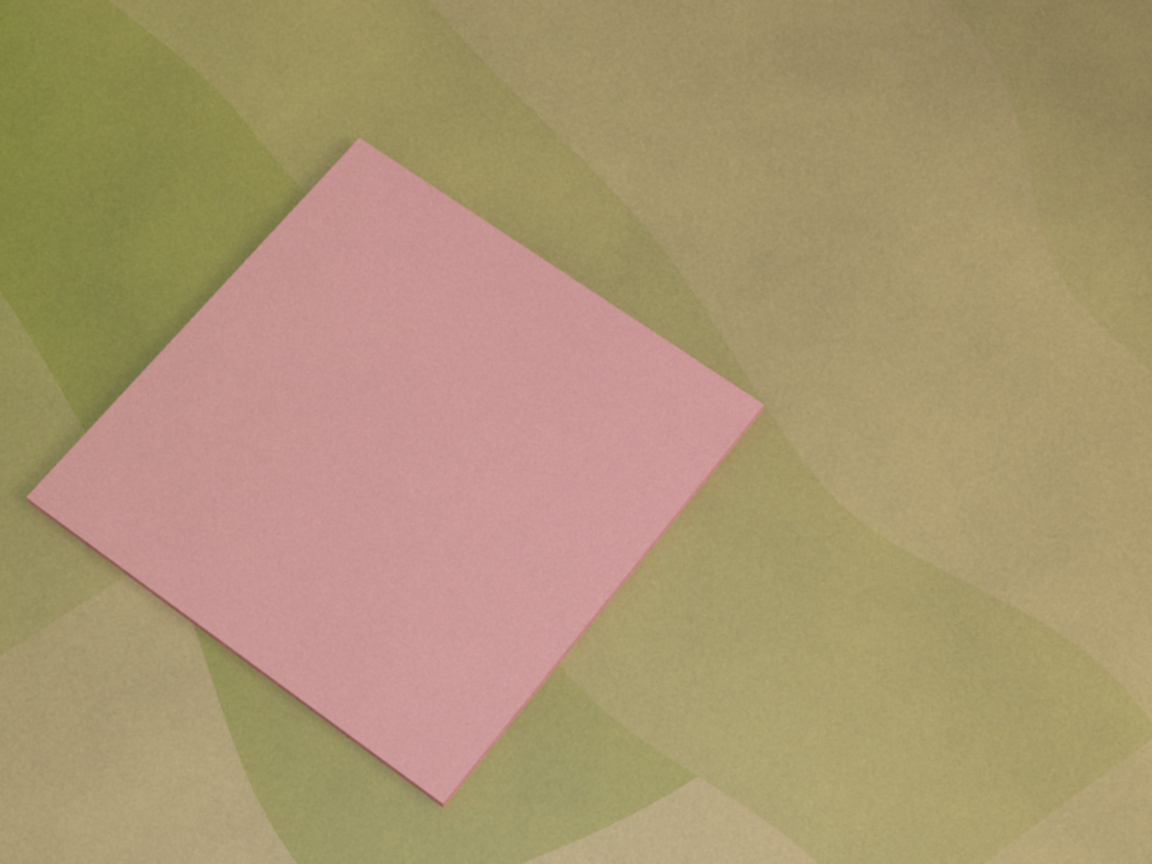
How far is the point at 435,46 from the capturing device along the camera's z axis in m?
0.441

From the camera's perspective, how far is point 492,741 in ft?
1.265

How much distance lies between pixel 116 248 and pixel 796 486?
0.381ft

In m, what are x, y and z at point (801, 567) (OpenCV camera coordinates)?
(0.034, 0.021, 0.400)

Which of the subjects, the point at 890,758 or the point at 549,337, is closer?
the point at 890,758

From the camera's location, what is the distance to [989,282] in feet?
1.385

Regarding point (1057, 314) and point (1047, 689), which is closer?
point (1047, 689)

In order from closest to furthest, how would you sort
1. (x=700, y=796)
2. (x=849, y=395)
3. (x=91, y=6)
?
(x=700, y=796), (x=849, y=395), (x=91, y=6)

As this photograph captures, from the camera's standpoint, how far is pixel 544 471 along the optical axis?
0.405 m

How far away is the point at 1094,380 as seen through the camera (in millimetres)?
415

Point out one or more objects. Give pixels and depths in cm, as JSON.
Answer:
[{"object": "tile", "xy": [397, 466], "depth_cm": 40.5}]

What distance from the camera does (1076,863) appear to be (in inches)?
14.97

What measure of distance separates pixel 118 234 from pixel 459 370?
61 mm

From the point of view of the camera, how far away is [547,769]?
386mm

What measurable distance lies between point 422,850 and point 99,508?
0.073 meters

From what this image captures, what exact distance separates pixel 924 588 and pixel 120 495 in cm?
12.4

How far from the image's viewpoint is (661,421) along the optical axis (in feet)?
1.340

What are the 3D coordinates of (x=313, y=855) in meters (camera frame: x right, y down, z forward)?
(-0.038, 0.061, 0.380)
